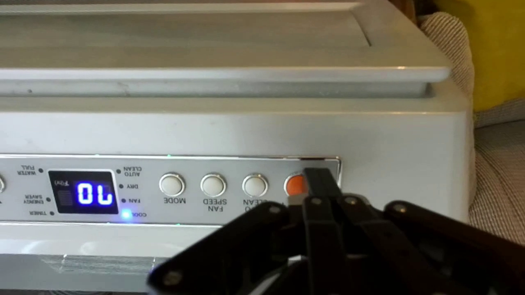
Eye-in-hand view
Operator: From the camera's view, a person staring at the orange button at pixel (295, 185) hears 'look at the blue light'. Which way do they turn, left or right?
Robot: left
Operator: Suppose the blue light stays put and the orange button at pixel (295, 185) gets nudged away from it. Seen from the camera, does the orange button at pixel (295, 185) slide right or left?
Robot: right
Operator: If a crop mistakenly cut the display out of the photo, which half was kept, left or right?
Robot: right
